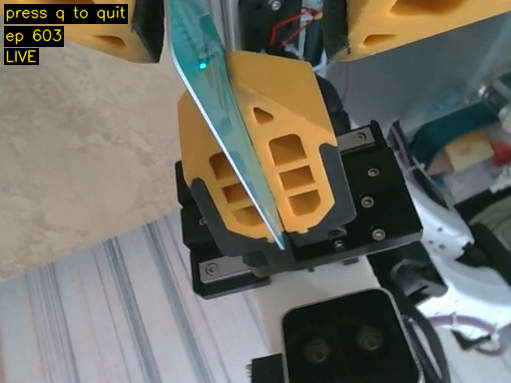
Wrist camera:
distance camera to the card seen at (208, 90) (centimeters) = 8.9
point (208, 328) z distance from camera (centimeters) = 67.5
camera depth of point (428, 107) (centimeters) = 79.5
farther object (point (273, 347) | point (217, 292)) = point (217, 292)
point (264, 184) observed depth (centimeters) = 13.6
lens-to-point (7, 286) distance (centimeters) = 71.2
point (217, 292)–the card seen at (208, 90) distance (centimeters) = 12.4
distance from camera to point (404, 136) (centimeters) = 78.7
